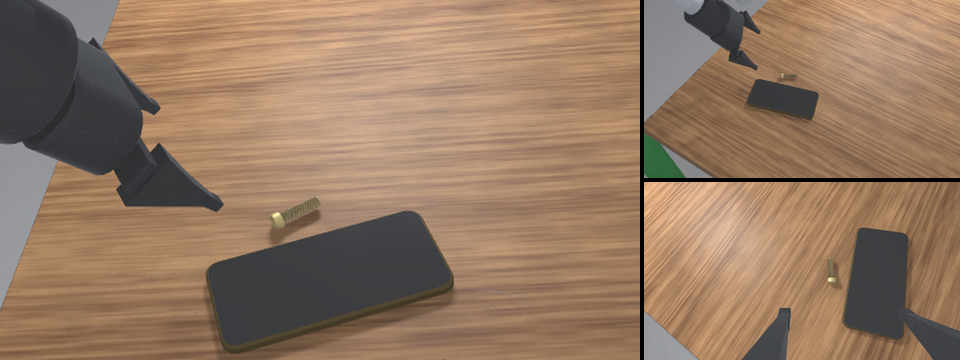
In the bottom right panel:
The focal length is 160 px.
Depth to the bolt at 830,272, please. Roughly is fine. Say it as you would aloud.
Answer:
twenty-three centimetres
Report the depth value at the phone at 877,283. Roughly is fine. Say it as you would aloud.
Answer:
twenty-two centimetres
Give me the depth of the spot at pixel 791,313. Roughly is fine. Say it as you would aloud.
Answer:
twenty-three centimetres
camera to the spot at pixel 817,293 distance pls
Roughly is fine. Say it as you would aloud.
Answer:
twenty-four centimetres
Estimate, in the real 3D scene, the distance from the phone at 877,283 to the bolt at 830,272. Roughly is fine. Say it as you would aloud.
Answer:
seven centimetres
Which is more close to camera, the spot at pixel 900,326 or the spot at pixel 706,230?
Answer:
the spot at pixel 900,326
